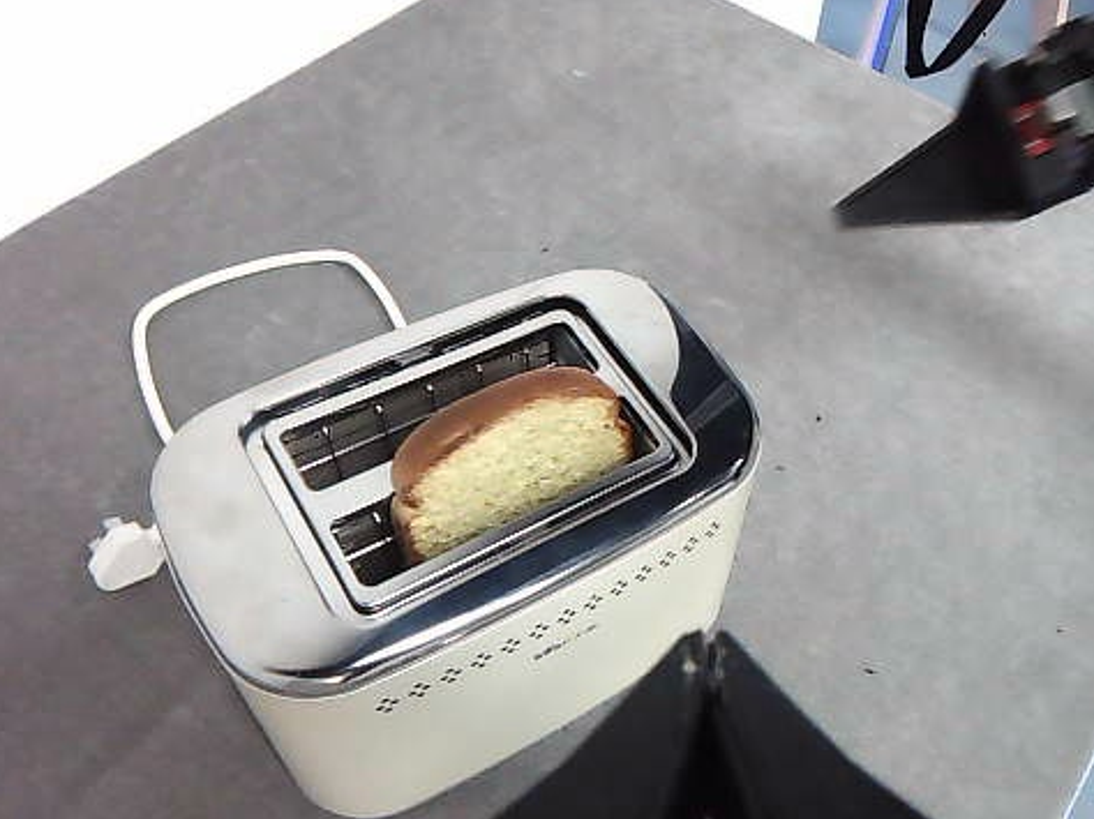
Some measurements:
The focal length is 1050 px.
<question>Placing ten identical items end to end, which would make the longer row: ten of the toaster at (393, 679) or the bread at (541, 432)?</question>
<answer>the toaster</answer>
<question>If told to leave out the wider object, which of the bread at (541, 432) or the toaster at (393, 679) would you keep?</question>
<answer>the bread</answer>
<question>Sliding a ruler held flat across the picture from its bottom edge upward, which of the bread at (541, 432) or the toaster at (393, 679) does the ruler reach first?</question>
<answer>the toaster</answer>
